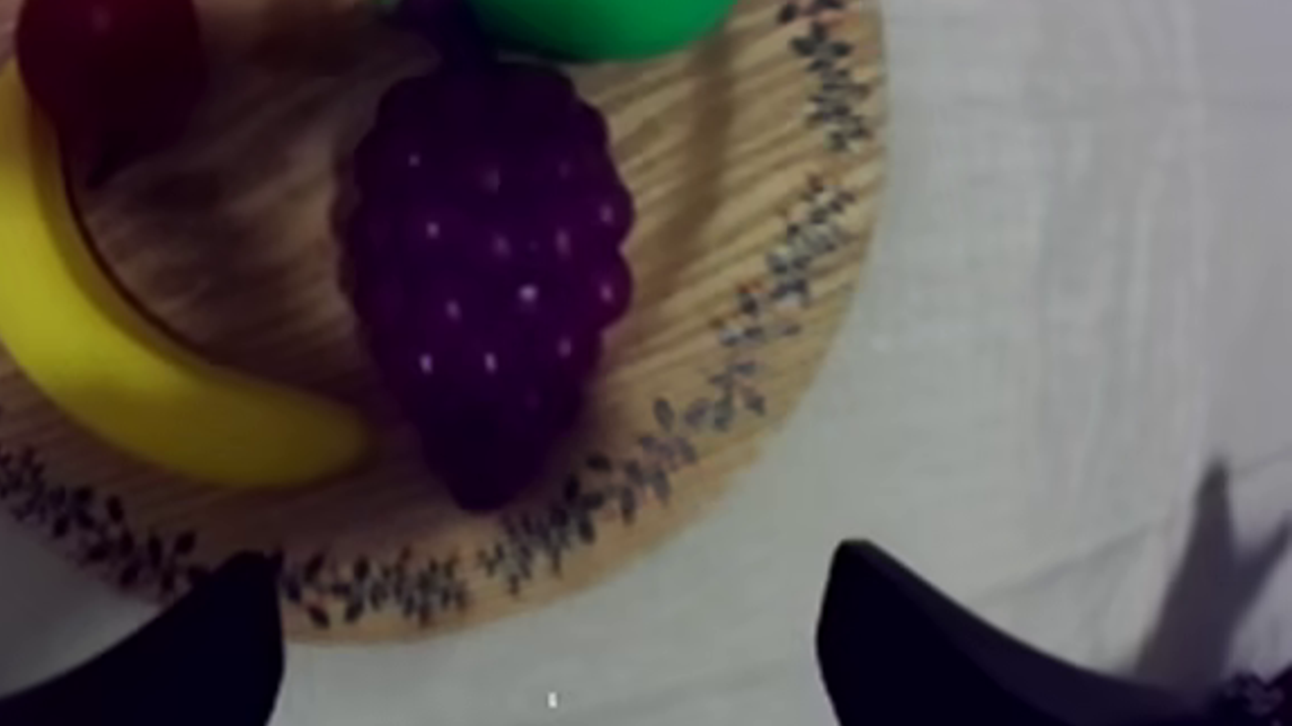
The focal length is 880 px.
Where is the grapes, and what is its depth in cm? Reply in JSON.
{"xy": [488, 271], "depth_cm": 20.3}
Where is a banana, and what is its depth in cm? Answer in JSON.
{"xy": [95, 339], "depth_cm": 21.2}
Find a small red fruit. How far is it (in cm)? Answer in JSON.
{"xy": [109, 34], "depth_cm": 18.3}
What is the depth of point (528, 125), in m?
0.200
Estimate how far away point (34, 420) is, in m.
0.239
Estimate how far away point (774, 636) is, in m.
0.291
